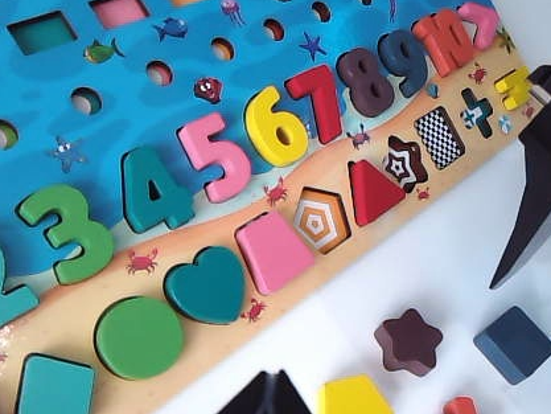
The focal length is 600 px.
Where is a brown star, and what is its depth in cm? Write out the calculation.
Location: (406, 340)
Edge pixels: (382, 323), (433, 367)
Apparent size = √((433 − 382)² + (367 − 323)²) = 67 px
Real size ≈ 3.5 cm
Depth = focal length × real size / apparent size = 600 × 3.5 / 67 = 31.3 cm
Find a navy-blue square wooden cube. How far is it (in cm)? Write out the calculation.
Location: (512, 341)
Edge pixels: (494, 321), (535, 368)
Apparent size = √((535 − 494)² + (368 − 321)²) = 62 px
Real size ≈ 3.3 cm
Depth = focal length × real size / apparent size = 600 × 3.3 / 62 = 31.9 cm
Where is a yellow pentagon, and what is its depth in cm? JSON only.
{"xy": [353, 413], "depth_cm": 27.4}
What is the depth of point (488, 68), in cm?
40.7
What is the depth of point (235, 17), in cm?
30.3
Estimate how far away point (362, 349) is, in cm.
31.1
